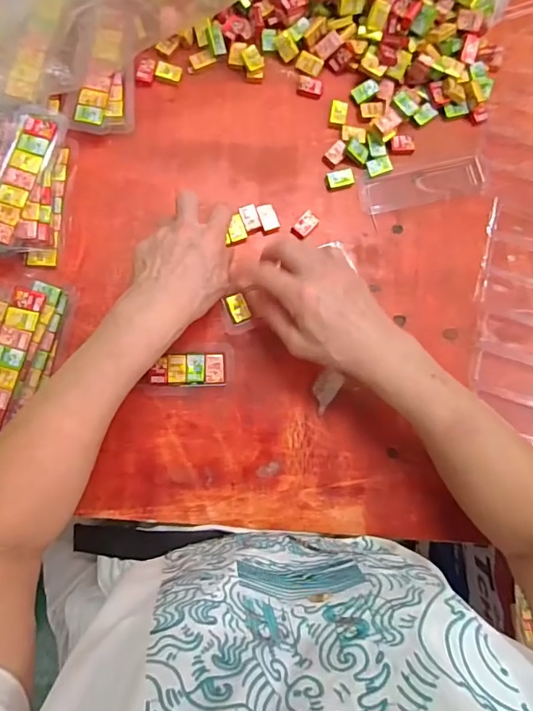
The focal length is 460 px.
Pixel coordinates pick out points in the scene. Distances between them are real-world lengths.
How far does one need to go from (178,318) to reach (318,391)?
16.0cm

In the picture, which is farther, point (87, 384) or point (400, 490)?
point (400, 490)

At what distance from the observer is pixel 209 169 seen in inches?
17.47

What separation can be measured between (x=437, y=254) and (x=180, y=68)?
1.067ft

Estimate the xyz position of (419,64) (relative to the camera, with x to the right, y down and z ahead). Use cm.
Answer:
(15.2, -29.0, 44.6)

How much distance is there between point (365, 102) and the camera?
471 millimetres

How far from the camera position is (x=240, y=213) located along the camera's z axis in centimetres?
44.0

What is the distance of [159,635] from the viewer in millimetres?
236

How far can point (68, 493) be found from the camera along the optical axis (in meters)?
0.31

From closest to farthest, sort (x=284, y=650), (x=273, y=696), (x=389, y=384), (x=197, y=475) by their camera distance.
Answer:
(x=273, y=696)
(x=284, y=650)
(x=389, y=384)
(x=197, y=475)

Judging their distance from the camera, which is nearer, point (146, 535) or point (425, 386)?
point (425, 386)

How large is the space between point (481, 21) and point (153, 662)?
59.6 cm

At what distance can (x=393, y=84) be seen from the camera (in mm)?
476

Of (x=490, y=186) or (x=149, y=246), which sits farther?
(x=490, y=186)

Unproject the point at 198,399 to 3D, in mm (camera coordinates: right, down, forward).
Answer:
(-64, 40, 424)

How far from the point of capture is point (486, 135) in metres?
0.48

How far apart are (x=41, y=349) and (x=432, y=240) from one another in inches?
15.40

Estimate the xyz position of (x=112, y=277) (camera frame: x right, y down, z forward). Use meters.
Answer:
(-0.148, -0.076, 0.424)

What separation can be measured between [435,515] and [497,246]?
270mm

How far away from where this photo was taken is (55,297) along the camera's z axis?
389mm

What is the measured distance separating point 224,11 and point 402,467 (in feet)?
1.61

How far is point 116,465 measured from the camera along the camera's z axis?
407mm

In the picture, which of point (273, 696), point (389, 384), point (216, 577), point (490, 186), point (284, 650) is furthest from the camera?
point (490, 186)
